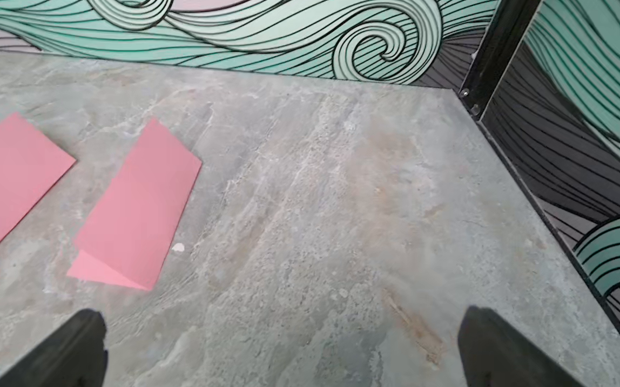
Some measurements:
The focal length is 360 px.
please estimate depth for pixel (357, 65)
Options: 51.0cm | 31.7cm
51.0cm
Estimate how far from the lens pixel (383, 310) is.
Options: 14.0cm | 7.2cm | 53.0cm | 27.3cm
27.3cm
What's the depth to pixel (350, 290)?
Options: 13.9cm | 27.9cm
27.9cm
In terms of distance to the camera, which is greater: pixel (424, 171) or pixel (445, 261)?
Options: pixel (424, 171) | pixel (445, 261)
pixel (424, 171)
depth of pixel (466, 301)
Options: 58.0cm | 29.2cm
29.2cm
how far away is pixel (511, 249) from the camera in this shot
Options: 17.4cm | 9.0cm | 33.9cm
33.9cm
